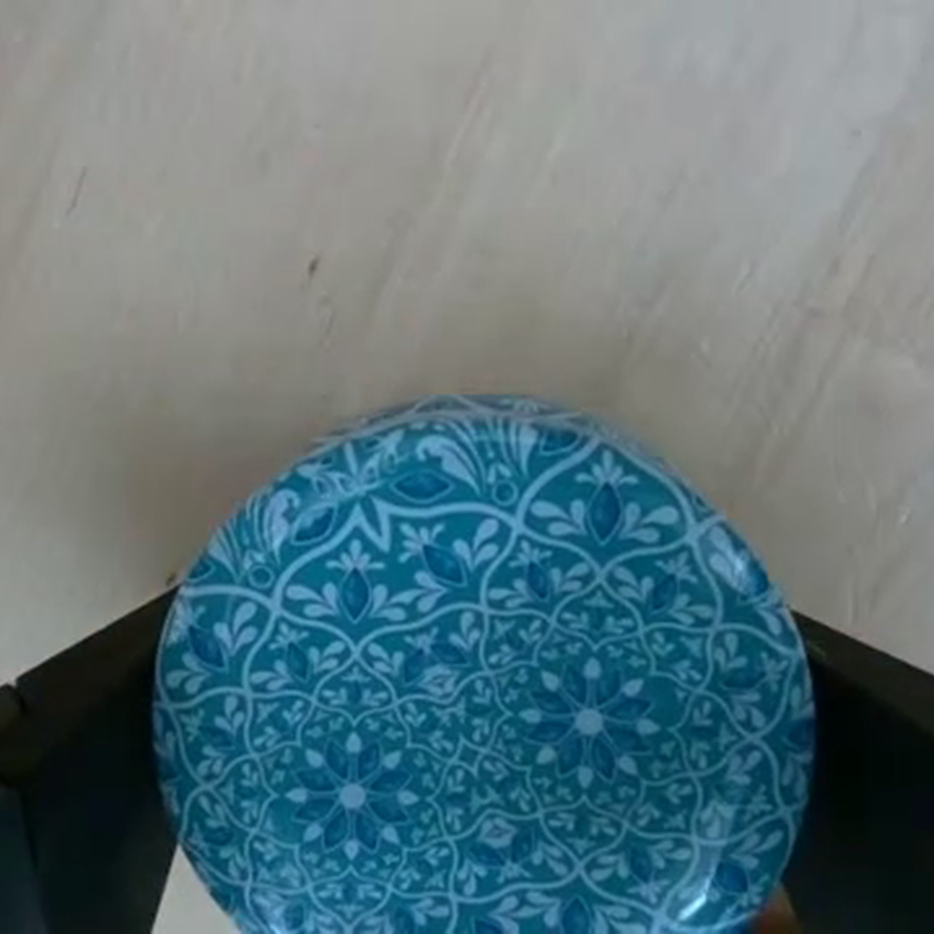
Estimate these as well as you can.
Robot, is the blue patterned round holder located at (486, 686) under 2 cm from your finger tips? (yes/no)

No

